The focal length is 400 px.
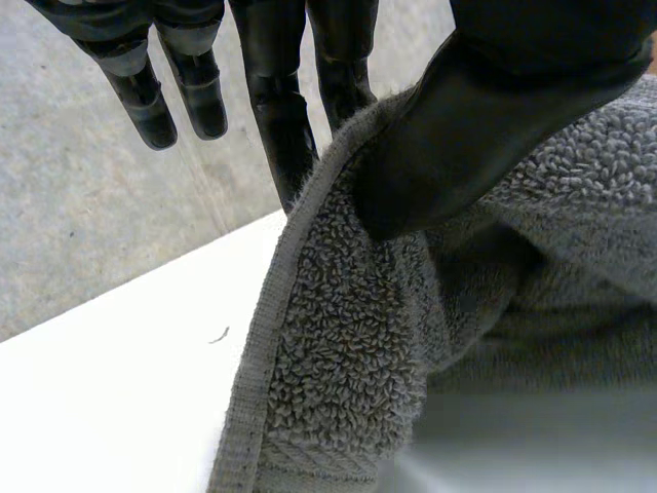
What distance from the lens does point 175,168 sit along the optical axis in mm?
645

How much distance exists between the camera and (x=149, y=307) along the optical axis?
1.749ft

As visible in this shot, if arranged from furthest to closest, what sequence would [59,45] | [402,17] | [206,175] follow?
[402,17] > [206,175] > [59,45]

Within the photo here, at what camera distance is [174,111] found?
2.066ft

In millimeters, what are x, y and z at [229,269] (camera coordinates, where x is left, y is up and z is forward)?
(145, -28, 584)

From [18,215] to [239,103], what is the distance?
0.366 meters

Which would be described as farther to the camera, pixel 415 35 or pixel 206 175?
pixel 415 35

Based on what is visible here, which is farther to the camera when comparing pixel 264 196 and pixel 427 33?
pixel 427 33

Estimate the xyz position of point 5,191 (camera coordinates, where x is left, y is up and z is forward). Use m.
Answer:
(0.437, 0.079, 0.538)

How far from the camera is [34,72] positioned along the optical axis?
0.533 metres

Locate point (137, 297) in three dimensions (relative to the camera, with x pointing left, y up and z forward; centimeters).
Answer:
(27.1, -6.7, 56.6)

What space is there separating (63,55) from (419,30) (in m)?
0.670

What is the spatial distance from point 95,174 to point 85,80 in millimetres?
130

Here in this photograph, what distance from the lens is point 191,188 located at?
663mm

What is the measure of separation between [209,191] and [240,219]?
0.236 feet

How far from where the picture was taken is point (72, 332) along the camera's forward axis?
20.40 inches

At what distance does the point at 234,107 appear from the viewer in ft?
2.226

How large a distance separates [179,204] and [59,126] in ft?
0.630

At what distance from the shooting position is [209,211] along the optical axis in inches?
26.96

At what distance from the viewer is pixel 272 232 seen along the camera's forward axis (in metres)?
0.665

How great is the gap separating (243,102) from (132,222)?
0.270 meters

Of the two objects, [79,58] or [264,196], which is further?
[264,196]

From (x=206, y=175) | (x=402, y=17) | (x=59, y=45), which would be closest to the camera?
(x=59, y=45)
